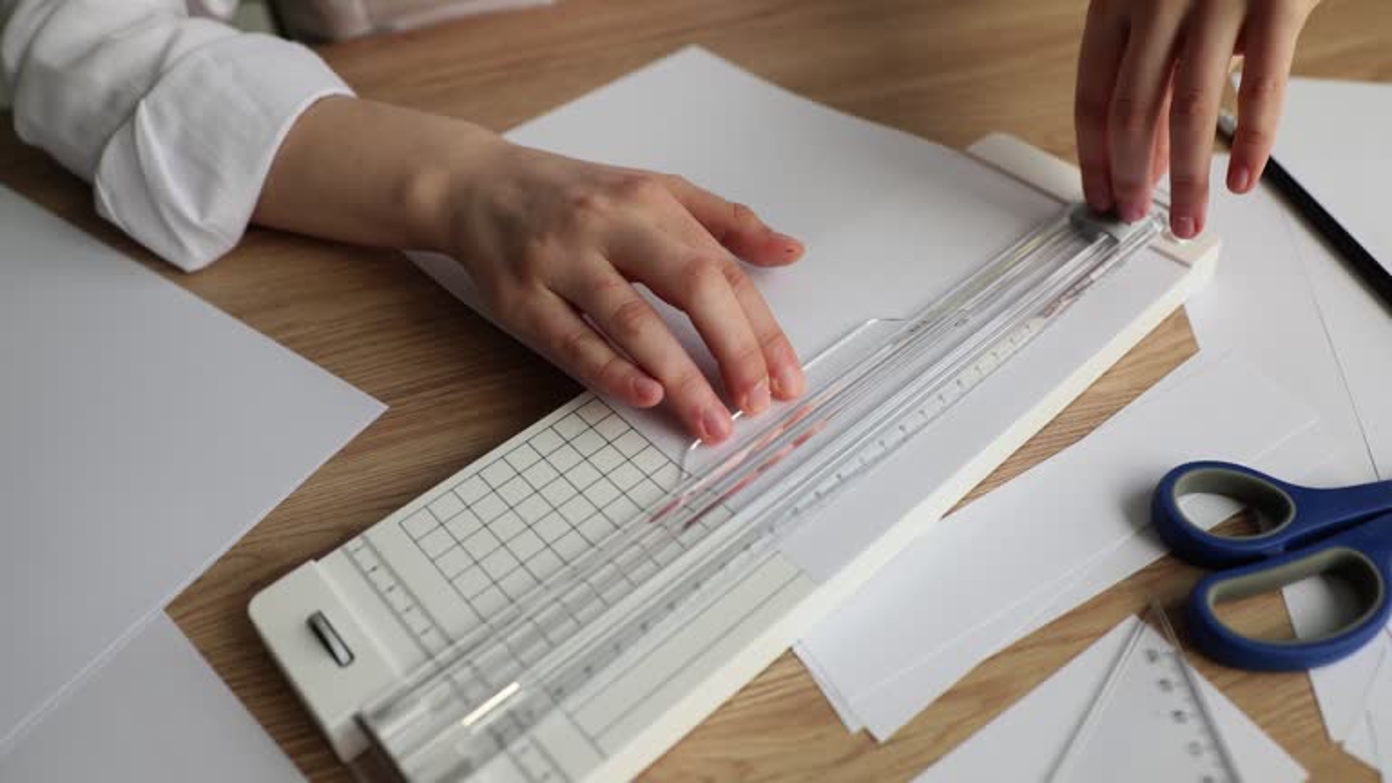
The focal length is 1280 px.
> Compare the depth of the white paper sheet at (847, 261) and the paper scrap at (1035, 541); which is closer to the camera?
The paper scrap
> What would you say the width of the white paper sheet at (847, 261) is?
About 21.0 cm
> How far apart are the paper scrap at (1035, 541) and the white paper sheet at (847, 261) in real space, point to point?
About 13.4 cm
